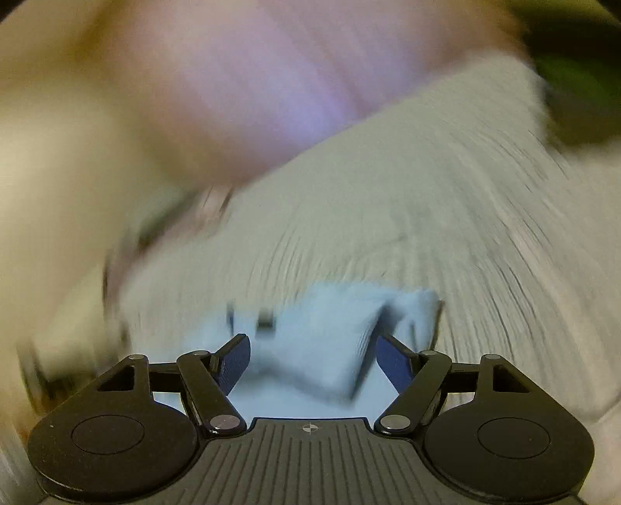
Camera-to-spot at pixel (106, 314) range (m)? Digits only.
1.11
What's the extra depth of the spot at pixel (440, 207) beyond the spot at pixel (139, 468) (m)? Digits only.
0.32
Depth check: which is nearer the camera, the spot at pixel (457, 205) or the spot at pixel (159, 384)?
spot at pixel (159, 384)
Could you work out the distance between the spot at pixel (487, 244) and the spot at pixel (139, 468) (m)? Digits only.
0.31
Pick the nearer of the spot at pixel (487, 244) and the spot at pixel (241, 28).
spot at pixel (487, 244)
